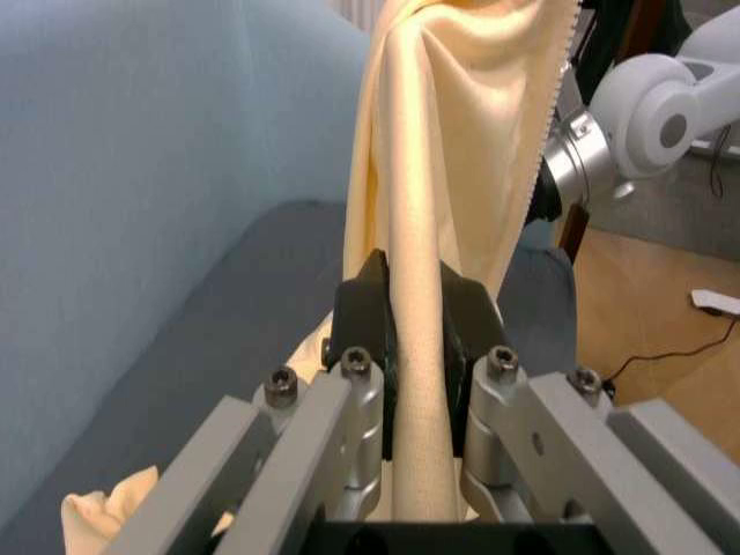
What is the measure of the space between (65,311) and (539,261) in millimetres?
723

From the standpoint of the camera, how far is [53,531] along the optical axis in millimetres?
428

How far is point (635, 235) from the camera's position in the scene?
140.6 cm

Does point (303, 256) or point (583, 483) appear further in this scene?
point (303, 256)

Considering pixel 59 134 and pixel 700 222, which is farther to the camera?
pixel 700 222

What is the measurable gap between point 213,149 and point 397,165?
62.7 cm

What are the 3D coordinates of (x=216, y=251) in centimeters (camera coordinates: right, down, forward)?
(-28.5, -4.2, 71.9)

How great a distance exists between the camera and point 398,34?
141 mm

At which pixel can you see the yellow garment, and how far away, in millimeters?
(434, 301), 112 millimeters

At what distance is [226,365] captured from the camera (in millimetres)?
579

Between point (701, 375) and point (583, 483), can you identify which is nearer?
point (583, 483)

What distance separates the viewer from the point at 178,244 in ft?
2.071

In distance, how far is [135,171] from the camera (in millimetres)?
540

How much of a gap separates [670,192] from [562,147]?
1.613 metres

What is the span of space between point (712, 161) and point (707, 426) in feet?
4.182

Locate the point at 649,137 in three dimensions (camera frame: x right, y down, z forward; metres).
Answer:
(0.277, -0.105, 0.360)

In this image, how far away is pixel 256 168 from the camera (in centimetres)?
78.2

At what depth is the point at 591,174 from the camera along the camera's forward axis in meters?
0.392
